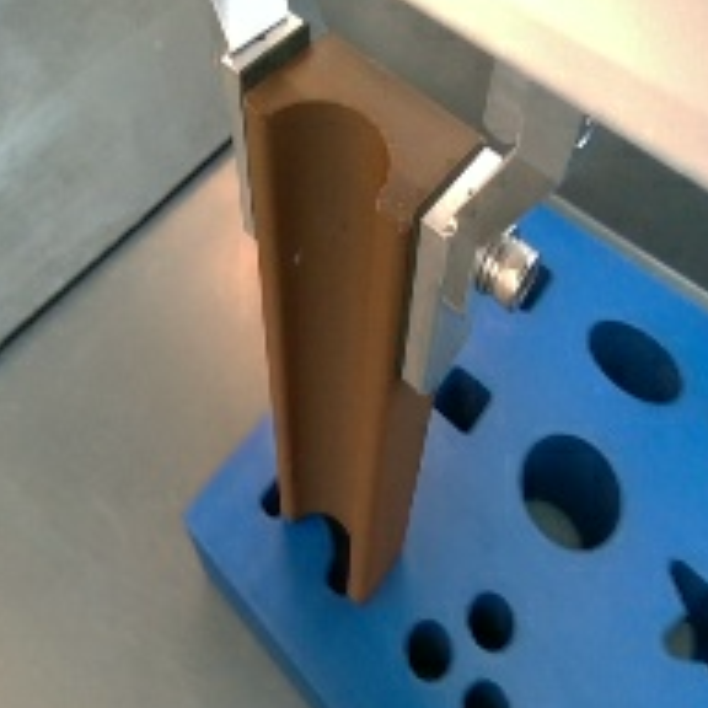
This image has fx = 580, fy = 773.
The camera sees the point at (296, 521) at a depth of 24 cm.
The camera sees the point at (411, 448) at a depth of 17 cm.
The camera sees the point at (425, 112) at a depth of 12 cm.
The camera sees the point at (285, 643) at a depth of 22 cm.
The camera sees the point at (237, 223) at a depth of 39 cm.
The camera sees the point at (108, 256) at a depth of 38 cm.
